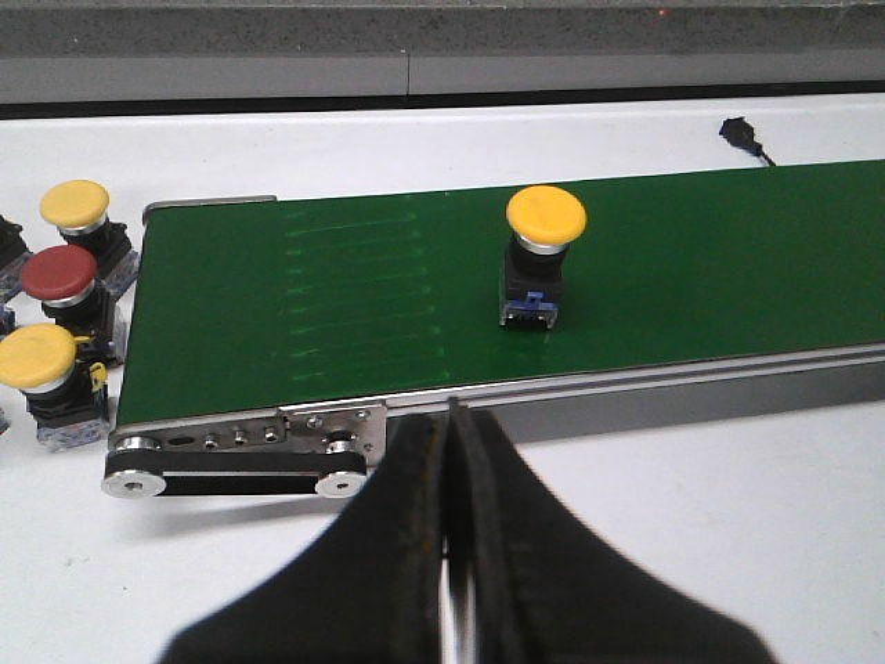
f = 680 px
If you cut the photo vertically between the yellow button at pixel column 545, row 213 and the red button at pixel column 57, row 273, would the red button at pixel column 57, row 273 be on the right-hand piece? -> no
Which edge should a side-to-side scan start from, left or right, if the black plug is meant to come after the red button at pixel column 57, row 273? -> left
